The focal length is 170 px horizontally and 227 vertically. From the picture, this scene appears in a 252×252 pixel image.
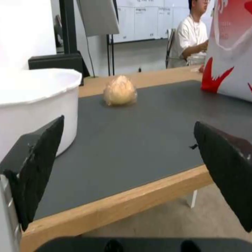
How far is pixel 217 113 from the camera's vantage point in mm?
456

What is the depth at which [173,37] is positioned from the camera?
2.409 meters

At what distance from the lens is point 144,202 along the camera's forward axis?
0.251 m

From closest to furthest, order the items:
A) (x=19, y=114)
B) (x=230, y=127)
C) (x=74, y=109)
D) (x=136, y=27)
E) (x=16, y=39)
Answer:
1. (x=19, y=114)
2. (x=74, y=109)
3. (x=230, y=127)
4. (x=16, y=39)
5. (x=136, y=27)

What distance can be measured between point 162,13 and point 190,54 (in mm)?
1307

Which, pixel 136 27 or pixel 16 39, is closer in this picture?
pixel 16 39

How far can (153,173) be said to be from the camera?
278mm

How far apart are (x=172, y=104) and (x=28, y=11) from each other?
64.1 cm

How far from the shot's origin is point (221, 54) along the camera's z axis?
50.9 centimetres

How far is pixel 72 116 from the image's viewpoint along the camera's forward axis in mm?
315

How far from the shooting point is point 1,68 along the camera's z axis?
68.4 centimetres

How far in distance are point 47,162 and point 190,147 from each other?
28.8 centimetres

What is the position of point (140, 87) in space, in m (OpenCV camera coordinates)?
(0.057, -0.113, 0.670)

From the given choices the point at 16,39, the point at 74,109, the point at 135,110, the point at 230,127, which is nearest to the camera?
the point at 74,109

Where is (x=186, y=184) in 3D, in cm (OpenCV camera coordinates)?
(9.5, 6.9, 27.0)

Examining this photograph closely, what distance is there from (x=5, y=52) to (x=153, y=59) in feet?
9.897

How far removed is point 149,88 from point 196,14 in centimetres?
206.8

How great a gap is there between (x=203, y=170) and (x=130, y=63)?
3099 millimetres

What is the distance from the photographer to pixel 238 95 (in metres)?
0.504

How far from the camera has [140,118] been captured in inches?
17.28

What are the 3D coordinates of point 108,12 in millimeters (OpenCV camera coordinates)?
(-182, -869, 1732)

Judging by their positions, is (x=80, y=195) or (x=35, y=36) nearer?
(x=80, y=195)

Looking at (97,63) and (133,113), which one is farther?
(97,63)
